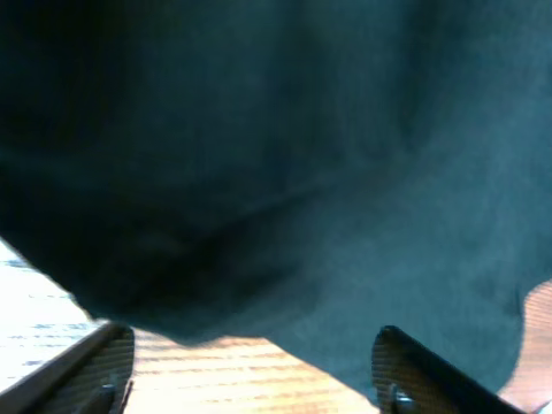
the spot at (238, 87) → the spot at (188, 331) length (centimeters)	8
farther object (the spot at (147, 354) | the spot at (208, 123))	spot at (147, 354)
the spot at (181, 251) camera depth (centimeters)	10
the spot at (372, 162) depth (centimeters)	11
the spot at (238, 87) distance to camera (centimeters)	9
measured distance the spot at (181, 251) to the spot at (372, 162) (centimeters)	6
